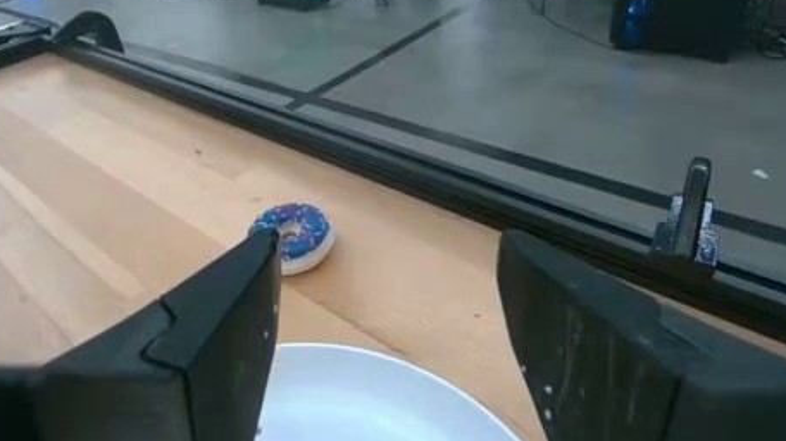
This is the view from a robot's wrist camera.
In the left-right direction, how far is the donut at 304,226 from the fingers (cm)? -> 2.8 to the left
distance camera the donut at 304,226
(Unit: cm) -> 31.2
Give the vertical distance between the gripper's pointing direction and the small plate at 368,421 in the hand-mounted camera view. (Unit: cm) -> 10.5 down
how far ahead along the gripper direction is the small plate
(Unit: cm) -> 6.7
